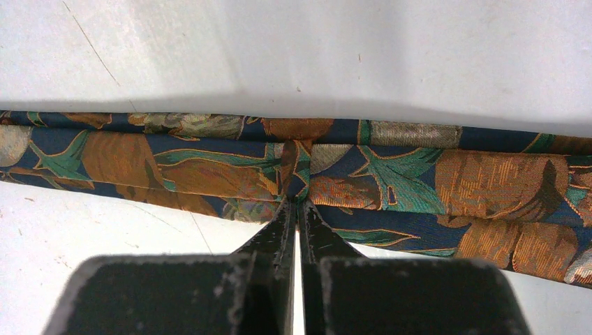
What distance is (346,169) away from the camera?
0.138 meters

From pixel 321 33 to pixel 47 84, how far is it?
15.8 cm

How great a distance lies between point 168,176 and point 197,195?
1.8cm

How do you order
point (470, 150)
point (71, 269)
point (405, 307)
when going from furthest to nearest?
point (71, 269), point (470, 150), point (405, 307)

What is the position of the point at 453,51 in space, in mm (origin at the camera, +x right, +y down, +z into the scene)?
(64, -48, 123)

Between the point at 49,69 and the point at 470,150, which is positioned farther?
the point at 49,69

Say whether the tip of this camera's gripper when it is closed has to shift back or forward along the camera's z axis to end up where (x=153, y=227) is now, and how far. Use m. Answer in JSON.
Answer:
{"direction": "forward", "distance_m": 0.045}

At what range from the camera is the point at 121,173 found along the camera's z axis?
0.164 metres

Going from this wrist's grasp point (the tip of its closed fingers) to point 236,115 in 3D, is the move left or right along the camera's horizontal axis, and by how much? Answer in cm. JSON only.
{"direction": "left", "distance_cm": 3.1}

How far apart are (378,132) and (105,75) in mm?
146

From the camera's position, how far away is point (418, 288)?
0.031 metres

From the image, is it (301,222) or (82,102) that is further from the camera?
(82,102)

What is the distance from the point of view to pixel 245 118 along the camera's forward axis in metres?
0.149

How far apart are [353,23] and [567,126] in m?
0.100

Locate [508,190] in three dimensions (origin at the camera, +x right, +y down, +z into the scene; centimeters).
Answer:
(8.9, 1.0, 12.6)

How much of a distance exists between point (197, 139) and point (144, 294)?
0.414ft

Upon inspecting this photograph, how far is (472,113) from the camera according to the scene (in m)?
0.130

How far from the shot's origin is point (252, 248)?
85 mm

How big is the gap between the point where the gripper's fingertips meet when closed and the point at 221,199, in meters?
0.041

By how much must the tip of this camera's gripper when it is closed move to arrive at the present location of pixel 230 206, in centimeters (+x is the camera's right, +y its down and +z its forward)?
(-3.6, 0.3, 1.0)

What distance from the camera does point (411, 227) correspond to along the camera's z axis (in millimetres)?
144

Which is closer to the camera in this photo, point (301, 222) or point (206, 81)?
point (301, 222)

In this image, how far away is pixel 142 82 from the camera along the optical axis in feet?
0.514

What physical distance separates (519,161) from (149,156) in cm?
17.3

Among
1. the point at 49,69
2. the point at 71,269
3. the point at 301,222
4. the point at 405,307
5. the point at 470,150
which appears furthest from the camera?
the point at 71,269

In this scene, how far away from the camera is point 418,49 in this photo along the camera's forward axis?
125 mm

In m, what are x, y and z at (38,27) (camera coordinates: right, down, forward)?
(-0.138, -0.074, 0.157)
